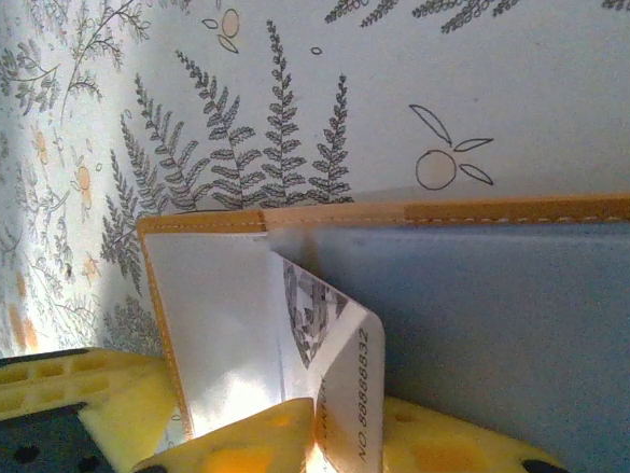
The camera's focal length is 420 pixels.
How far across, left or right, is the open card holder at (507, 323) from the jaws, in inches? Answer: 1.1 inches to the right to line up with the open card holder at (507, 323).
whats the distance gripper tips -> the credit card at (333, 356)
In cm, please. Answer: That's about 2.1 centimetres.
